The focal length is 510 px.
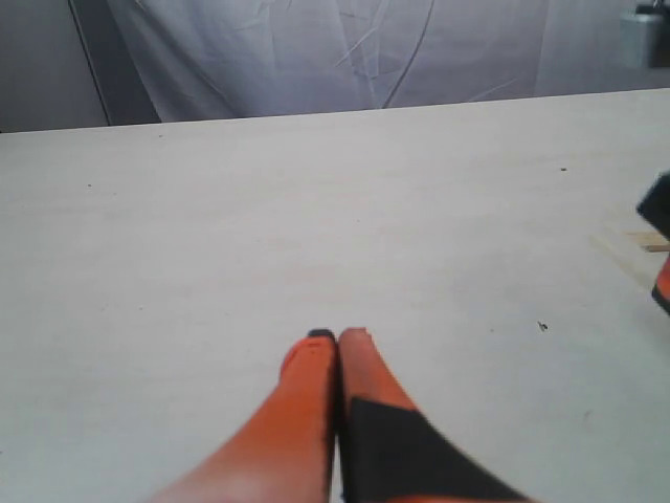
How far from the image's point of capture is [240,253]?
429mm

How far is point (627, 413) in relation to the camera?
11.51 inches

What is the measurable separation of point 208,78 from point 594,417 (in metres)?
0.729

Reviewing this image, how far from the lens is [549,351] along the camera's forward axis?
1.083 feet

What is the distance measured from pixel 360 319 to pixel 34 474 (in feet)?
0.688

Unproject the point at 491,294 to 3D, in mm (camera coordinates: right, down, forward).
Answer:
(115, 48, 374)

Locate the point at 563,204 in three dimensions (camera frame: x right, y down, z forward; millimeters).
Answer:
(207, -21, 465)

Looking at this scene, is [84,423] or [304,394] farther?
[84,423]

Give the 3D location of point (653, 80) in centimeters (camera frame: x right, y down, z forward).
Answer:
(48.0, -22.1, 77.9)

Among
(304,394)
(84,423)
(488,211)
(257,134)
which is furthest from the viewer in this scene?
(257,134)

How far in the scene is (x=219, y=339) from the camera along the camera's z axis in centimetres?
35.2

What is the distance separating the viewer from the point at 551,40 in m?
0.749

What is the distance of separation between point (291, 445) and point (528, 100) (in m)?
0.674

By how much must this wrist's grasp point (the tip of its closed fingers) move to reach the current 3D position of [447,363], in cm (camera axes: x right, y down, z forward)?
(7.1, 5.3, 20.7)

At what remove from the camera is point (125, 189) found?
52.5 cm

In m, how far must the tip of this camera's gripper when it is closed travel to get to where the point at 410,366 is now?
0.219

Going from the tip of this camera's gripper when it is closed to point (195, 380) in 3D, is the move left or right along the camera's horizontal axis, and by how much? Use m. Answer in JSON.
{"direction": "left", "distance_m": 0.088}

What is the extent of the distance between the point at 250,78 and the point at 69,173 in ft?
1.120

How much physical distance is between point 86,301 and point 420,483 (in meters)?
0.382

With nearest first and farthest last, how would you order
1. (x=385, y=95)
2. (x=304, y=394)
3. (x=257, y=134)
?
1. (x=304, y=394)
2. (x=257, y=134)
3. (x=385, y=95)

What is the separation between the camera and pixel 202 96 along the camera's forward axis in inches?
34.37

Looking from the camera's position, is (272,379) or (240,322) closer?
(272,379)

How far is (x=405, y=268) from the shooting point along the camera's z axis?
0.403 metres

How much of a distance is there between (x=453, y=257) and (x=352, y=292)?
9.0 centimetres

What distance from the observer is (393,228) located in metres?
0.448

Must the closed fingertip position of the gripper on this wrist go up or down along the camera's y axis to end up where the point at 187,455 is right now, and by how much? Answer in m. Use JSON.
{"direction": "down", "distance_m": 0.092}
